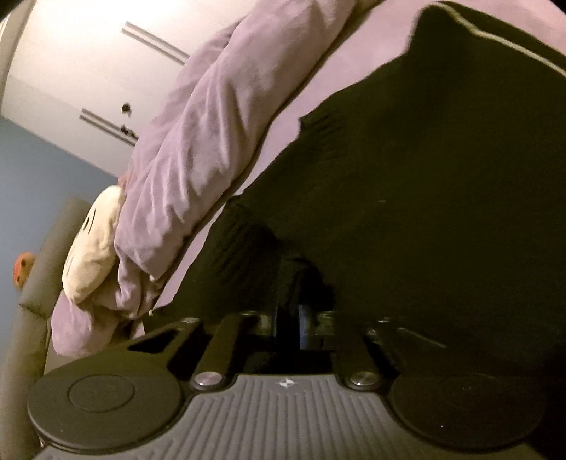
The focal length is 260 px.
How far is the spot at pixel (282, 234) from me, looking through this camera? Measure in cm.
Depth: 21.6 cm.
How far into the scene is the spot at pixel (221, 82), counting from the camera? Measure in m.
Close to 0.334 m.
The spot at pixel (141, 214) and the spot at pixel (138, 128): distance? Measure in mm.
Approximately 1838 mm.
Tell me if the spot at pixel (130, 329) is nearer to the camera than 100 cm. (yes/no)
Yes
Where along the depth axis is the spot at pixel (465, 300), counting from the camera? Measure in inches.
The camera is 3.6 in from the spot at pixel (465, 300).
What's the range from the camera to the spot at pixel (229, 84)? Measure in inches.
That's 13.1 in.
